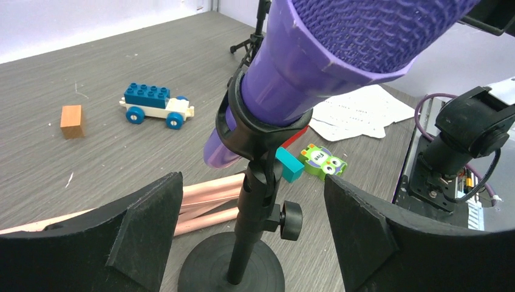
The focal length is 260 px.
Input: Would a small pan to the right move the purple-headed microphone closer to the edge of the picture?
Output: no
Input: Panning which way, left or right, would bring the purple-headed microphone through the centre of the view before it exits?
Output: right
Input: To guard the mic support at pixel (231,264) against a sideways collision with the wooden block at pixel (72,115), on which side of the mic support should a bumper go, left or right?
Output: left
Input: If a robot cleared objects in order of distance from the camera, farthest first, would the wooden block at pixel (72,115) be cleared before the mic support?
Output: yes
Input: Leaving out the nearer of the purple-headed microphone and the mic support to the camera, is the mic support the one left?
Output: yes
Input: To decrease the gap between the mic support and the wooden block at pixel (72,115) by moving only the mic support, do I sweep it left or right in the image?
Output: left
